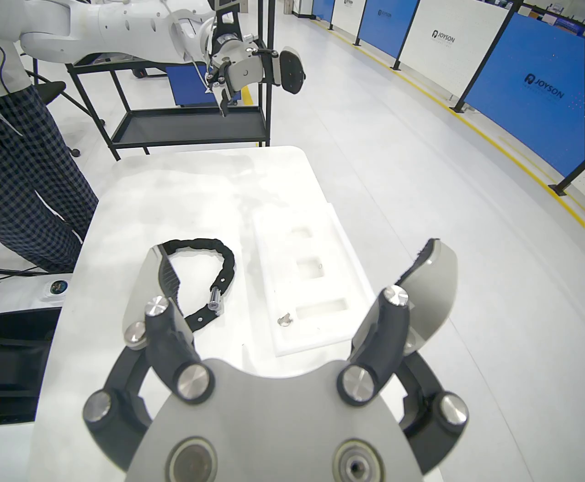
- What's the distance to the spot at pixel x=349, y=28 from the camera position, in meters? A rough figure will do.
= 3.59
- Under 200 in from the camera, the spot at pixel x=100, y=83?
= yes
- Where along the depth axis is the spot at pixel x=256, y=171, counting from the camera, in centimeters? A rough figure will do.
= 65
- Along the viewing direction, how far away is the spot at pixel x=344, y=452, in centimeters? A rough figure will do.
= 5
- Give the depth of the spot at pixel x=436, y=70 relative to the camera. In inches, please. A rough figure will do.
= 103
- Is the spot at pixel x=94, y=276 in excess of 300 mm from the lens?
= yes
